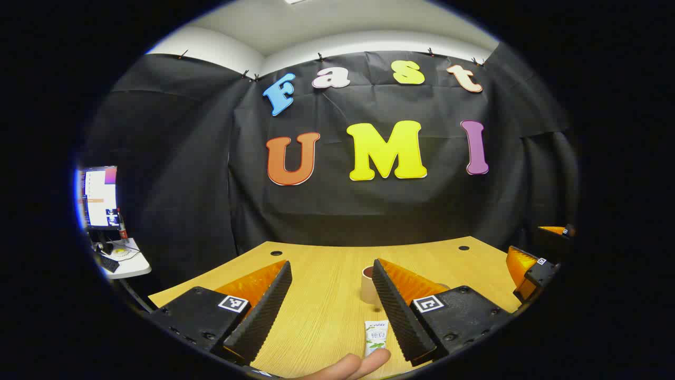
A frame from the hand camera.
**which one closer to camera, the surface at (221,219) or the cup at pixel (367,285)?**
the cup at pixel (367,285)

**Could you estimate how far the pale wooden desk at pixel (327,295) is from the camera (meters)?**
about 0.352 m

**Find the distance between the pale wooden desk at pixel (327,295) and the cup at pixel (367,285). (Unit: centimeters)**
about 11.9 cm

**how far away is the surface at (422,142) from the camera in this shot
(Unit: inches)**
about 25.4 in

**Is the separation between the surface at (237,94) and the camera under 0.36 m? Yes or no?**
no

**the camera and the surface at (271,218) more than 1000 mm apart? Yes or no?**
no

